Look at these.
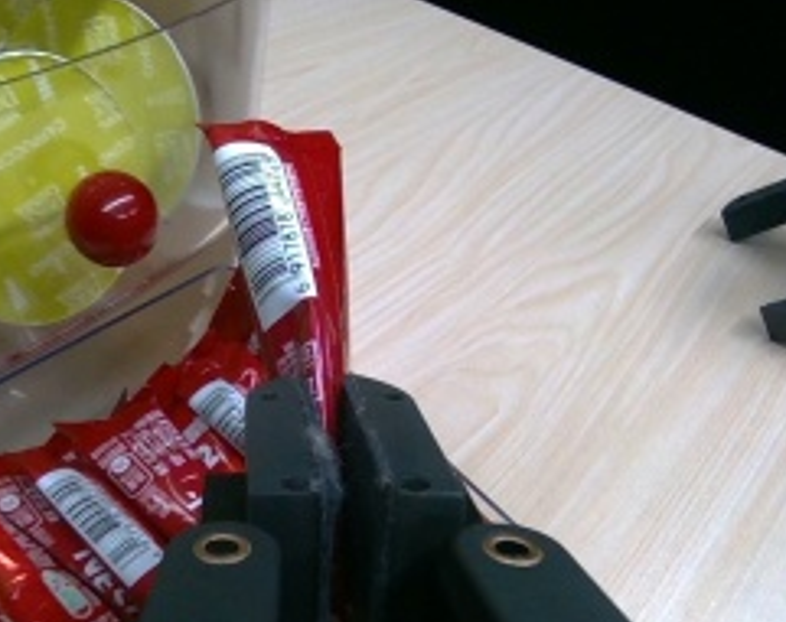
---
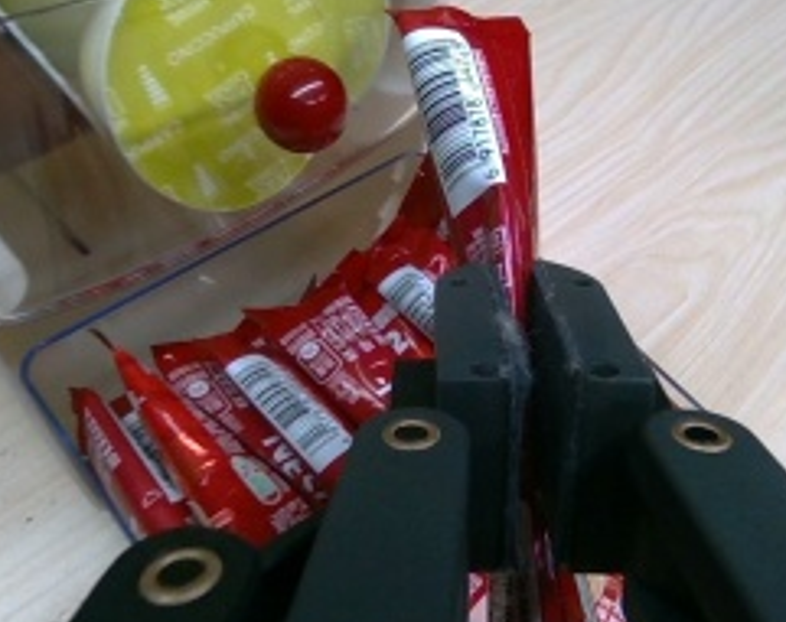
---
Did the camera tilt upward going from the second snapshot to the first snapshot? yes
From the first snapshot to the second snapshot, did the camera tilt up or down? down
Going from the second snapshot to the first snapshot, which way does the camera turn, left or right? right
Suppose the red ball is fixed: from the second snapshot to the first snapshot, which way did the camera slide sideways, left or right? right
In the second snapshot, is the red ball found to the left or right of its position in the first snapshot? right
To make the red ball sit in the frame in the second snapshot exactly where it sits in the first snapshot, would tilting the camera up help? yes
